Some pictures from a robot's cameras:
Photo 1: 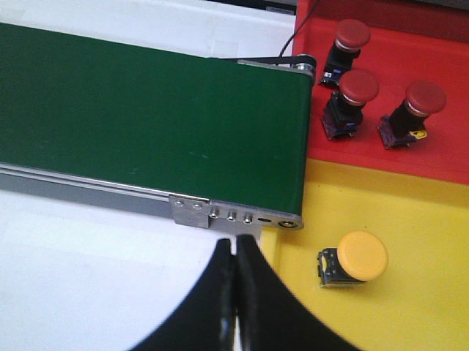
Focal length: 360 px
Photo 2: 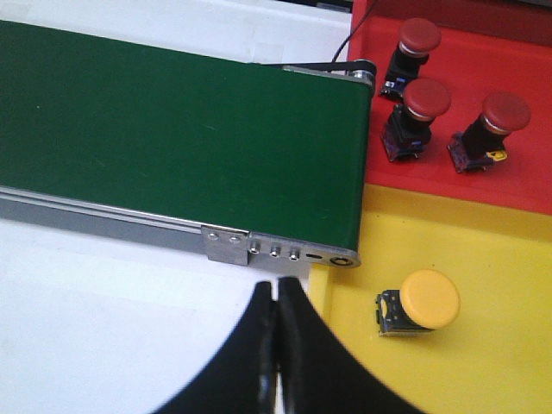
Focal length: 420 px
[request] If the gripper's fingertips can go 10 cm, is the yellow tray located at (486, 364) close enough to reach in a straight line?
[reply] No.
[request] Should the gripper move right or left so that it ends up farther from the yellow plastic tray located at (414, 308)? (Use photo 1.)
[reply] Left.
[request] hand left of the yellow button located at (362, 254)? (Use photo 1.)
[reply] Yes.
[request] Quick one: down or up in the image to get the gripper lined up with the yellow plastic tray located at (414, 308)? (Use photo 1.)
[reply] Down.
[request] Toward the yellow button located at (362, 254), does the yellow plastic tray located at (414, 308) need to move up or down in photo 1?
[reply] Up.
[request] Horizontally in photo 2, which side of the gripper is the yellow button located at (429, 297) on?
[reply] Right.
